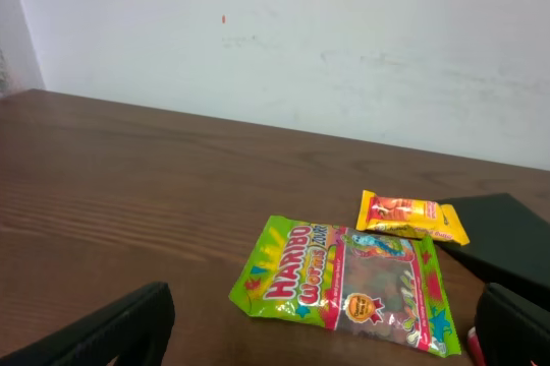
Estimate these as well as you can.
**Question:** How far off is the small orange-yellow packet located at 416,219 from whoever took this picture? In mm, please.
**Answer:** 378 mm

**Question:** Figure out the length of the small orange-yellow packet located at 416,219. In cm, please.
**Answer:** 12.1 cm

